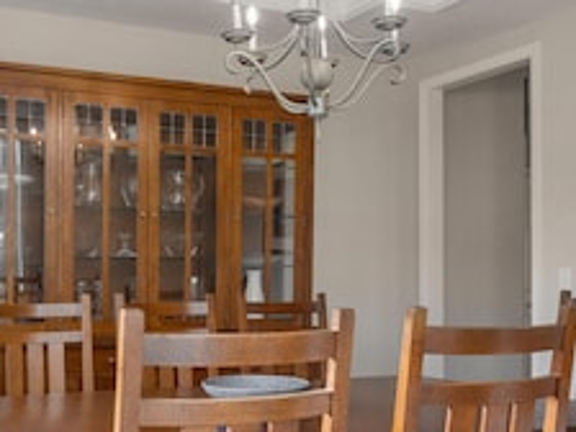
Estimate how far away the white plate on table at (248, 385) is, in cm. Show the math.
Edge pixels: (200, 388), (309, 381)
Physical size ~ 30.0 cm
Apparent size = sqrt((309 - 200)**2 + (388 - 381)**2) = 109 px
Focal length ~ 840 px
Depth = focal length * physical size / apparent size = 840 * 30.0 / 109 = 231.2 cm
